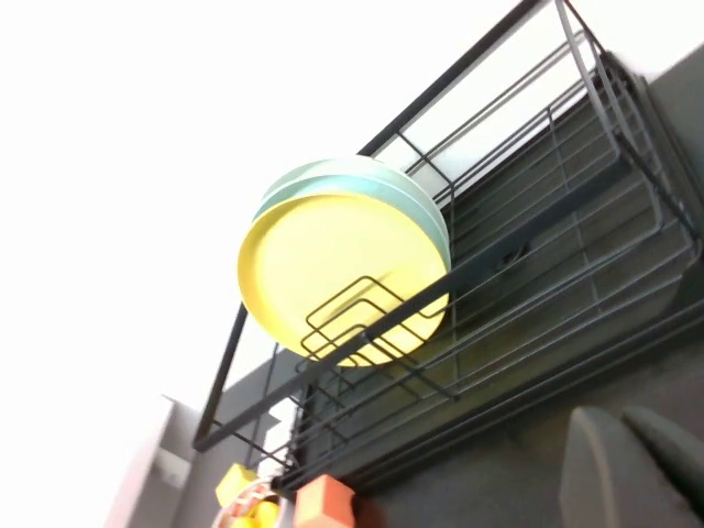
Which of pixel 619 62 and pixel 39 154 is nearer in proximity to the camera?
pixel 619 62

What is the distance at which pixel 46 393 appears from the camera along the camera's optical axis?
3.400ft

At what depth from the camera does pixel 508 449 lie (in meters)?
0.458

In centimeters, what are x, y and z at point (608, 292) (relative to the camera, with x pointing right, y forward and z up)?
(17.8, 46.1, -0.9)

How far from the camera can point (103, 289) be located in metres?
0.869

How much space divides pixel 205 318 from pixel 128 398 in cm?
23.6

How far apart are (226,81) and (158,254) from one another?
0.251m

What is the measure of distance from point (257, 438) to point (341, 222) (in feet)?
0.987

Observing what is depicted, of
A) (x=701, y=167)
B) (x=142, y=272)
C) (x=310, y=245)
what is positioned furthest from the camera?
(x=142, y=272)

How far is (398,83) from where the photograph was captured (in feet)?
2.140

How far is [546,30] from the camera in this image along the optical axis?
60.3cm

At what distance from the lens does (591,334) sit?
45.3 centimetres

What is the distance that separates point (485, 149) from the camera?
2.249 ft

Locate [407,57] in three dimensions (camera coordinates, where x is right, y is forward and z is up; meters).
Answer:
(0.055, 0.637, 0.211)

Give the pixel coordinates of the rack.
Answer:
(573, 220)

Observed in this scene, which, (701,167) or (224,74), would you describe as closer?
(701,167)

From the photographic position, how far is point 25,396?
3.452ft

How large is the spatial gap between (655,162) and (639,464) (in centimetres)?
45.9
